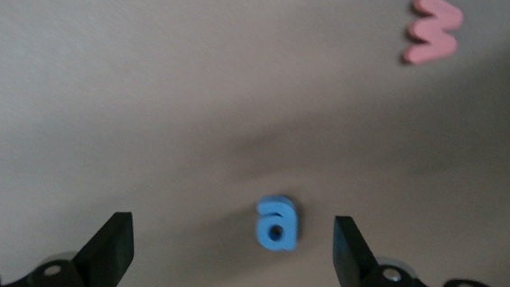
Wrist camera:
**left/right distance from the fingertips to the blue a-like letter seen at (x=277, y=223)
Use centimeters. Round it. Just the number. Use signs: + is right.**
2

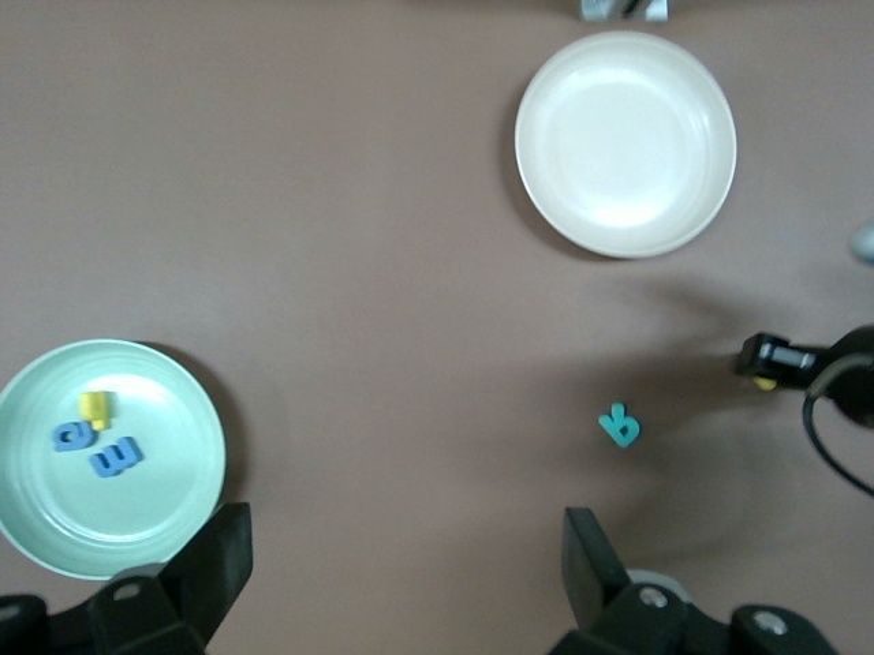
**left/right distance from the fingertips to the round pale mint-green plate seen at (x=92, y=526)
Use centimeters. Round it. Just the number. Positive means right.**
-29

